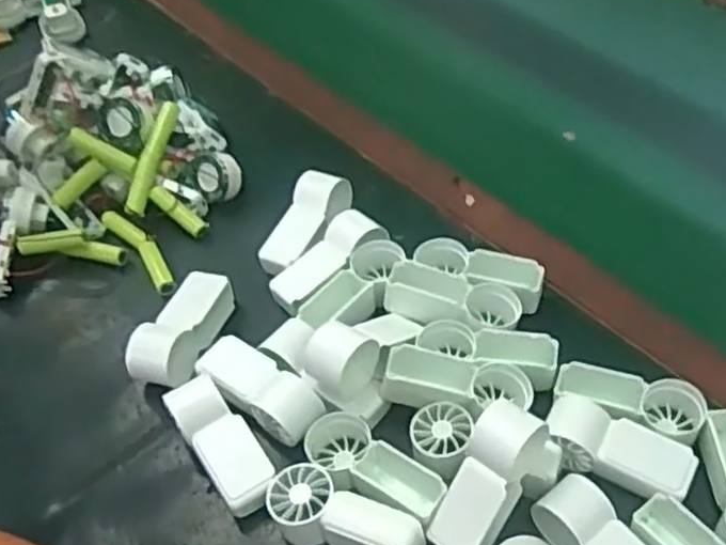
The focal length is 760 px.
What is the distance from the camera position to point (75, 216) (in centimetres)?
65.7

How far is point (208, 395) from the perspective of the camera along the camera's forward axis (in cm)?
49.6

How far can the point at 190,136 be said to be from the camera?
66.5 cm

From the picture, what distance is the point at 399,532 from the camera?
16.45 inches

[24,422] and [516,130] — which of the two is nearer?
[24,422]

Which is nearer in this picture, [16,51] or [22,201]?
[22,201]

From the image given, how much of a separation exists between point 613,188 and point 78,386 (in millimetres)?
457

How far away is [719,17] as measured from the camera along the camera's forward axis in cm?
81.5

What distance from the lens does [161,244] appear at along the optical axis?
634 mm

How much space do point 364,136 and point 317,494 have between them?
376 millimetres

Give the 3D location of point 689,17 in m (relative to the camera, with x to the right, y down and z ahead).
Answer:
(0.365, -0.280, 0.835)

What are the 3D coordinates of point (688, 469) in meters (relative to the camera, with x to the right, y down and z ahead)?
(0.194, 0.118, 0.424)

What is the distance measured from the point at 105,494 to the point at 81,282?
195 millimetres

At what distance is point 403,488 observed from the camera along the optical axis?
0.47 meters

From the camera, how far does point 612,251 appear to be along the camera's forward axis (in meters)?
0.67

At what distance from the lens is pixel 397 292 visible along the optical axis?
20.56 inches

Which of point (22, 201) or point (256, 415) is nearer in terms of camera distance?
point (256, 415)

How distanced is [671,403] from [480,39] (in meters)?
0.53

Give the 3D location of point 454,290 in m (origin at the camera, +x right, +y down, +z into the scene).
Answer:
(0.065, 0.014, 0.521)

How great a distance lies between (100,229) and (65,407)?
163 mm

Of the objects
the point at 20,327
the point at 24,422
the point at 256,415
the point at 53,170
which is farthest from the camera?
the point at 53,170

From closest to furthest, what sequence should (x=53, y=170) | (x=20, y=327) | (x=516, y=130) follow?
(x=20, y=327), (x=53, y=170), (x=516, y=130)

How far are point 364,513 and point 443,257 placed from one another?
205 mm
